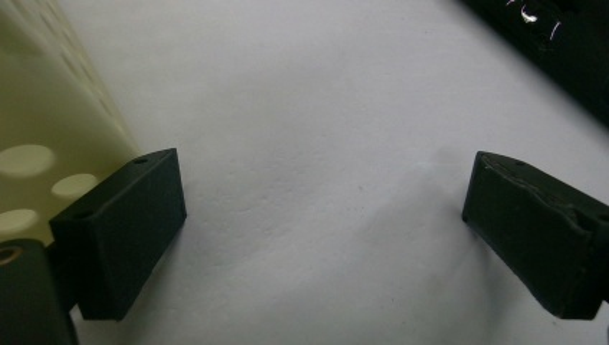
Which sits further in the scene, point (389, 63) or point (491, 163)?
point (389, 63)

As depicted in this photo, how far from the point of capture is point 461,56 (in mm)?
129

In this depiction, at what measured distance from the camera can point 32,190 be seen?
6.9cm

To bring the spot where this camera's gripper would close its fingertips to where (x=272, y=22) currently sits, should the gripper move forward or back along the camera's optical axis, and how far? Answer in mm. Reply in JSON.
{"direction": "forward", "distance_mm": 22}

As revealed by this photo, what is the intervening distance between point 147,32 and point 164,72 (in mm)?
24

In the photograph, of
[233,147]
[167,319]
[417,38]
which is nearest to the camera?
[167,319]

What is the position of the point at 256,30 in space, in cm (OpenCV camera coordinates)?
(-2.0, -6.0, 13.1)

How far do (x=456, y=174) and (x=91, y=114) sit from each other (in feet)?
0.348

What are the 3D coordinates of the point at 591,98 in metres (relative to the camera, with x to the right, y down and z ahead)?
(0.110, -0.029, 0.119)

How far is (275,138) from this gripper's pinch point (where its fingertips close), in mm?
25

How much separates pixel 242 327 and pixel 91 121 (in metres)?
0.063

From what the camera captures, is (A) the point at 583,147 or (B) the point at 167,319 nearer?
(B) the point at 167,319

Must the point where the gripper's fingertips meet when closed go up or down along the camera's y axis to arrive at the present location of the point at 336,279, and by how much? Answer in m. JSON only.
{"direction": "down", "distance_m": 0.029}

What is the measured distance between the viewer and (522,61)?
129mm

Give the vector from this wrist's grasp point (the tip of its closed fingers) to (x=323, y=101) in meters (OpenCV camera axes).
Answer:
(-0.003, -0.029, 0.005)

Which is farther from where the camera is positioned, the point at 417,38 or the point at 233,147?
the point at 417,38

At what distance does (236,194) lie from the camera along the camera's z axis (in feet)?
0.331

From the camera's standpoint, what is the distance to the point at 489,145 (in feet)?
0.365

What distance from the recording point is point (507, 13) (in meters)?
0.134

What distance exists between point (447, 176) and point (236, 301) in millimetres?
78

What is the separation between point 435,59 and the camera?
0.419ft

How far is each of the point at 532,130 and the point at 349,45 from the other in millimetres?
77

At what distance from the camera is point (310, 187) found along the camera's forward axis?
0.337 feet

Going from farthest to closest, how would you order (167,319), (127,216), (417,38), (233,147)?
(417,38) → (233,147) → (167,319) → (127,216)

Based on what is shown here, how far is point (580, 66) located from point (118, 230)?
0.163 metres

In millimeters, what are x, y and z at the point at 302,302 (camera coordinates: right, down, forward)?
(-1, 37, 88)

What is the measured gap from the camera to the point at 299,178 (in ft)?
0.340
